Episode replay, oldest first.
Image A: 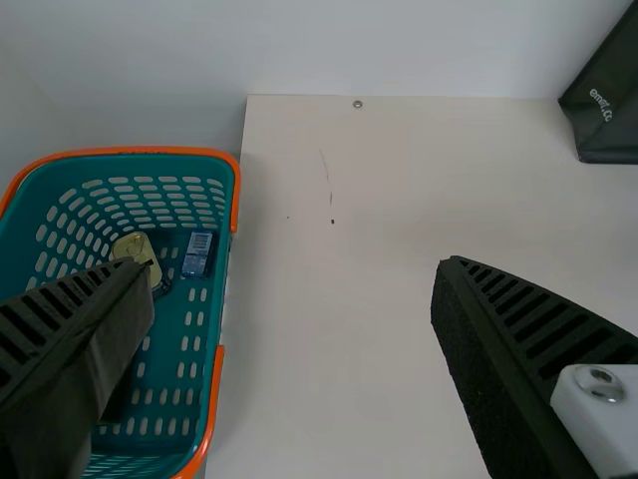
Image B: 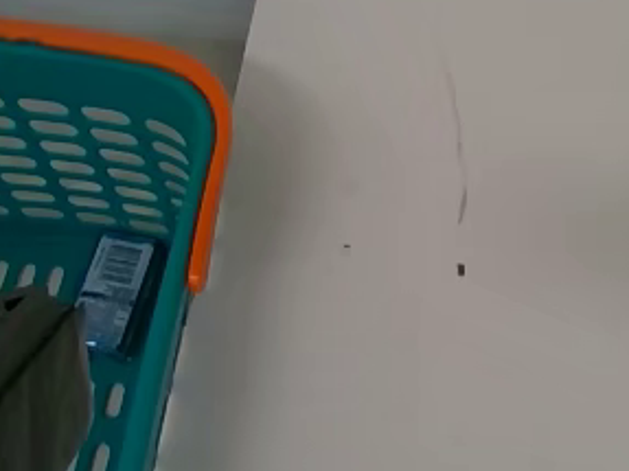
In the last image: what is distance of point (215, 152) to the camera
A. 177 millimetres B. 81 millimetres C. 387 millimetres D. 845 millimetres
C

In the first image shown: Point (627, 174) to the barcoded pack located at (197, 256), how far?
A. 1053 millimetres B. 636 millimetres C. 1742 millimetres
B

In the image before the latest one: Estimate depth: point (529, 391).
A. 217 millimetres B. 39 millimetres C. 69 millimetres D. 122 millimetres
C

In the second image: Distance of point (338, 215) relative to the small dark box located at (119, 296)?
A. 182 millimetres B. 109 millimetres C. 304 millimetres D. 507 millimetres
A

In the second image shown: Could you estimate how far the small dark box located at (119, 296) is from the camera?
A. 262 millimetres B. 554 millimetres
B

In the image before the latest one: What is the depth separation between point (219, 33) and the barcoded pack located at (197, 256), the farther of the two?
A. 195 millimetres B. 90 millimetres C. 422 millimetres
B

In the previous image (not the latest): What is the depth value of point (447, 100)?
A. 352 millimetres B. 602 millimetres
B

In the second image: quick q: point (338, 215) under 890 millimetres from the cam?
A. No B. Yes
B

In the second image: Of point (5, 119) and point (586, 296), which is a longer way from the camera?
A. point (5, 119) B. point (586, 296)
A

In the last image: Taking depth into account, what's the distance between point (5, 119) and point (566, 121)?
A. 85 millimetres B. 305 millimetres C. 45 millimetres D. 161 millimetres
B

